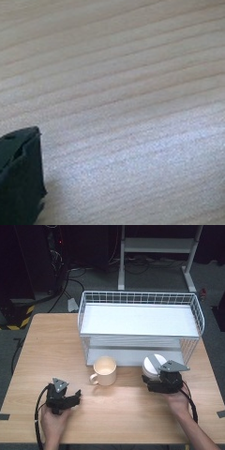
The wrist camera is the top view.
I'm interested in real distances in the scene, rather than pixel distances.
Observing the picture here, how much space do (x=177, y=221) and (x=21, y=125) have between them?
0.06 metres

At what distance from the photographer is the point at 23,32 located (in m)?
0.14

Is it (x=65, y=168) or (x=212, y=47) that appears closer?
(x=65, y=168)

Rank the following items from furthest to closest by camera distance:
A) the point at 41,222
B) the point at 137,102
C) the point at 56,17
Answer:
the point at 56,17, the point at 137,102, the point at 41,222

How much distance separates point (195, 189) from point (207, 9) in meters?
0.09

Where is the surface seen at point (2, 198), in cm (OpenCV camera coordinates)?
(-2.3, 1.8, 6.6)

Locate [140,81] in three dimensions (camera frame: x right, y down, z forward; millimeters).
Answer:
(11, -12, 127)

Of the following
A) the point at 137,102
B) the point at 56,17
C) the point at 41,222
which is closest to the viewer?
the point at 41,222

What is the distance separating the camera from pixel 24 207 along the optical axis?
0.08 m

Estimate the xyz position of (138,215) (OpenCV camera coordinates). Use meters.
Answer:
(0.008, 0.032, 0.099)

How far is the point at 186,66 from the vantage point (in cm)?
13.1

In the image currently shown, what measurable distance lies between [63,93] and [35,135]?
4.1 centimetres

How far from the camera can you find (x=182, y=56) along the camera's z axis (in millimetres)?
134

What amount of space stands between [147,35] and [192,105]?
0.04 metres

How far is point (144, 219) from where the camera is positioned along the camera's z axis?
0.10 m

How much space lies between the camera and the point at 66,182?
10.5 cm

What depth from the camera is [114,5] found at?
0.15 m

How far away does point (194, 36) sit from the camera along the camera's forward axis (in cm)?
14.0

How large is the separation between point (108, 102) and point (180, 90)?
1.11 inches

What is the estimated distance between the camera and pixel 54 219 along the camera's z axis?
0.10 meters

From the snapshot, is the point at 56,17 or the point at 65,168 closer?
the point at 65,168

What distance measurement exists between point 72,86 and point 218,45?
6.3cm

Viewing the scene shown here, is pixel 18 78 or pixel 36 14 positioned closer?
pixel 18 78
